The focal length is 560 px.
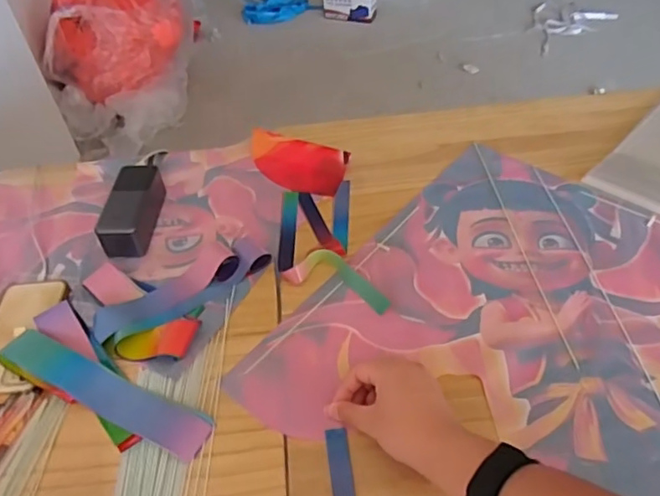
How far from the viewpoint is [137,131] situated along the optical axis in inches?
66.88

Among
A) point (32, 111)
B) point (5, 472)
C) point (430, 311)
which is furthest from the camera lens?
point (32, 111)

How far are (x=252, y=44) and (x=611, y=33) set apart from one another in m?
1.270

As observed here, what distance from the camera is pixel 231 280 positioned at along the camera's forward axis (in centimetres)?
66.8

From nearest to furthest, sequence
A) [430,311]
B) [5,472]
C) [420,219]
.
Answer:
1. [5,472]
2. [430,311]
3. [420,219]

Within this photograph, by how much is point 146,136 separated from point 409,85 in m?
0.866

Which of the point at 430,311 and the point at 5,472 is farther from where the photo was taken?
the point at 430,311

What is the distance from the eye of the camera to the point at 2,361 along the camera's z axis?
1.890 ft

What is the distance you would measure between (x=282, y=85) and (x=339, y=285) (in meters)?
1.378

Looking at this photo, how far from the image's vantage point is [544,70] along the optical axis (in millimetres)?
1848

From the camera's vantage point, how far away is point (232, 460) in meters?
0.526

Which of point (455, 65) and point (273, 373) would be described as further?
point (455, 65)

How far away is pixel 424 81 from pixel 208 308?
142.8cm

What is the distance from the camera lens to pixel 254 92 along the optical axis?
73.36 inches

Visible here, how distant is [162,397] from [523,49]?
1.771 metres

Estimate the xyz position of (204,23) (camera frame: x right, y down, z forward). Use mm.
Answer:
(-489, -879, 2176)

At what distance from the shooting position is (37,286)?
659mm

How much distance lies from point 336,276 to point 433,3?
68.74 inches

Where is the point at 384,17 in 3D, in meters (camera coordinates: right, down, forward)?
(0.203, -0.868, 2.095)

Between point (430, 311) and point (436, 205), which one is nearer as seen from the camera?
point (430, 311)

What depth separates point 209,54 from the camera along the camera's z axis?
79.24 inches

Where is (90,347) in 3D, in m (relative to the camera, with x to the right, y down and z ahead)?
(-0.258, 0.107, 0.598)

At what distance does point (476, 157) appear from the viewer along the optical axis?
0.809 metres
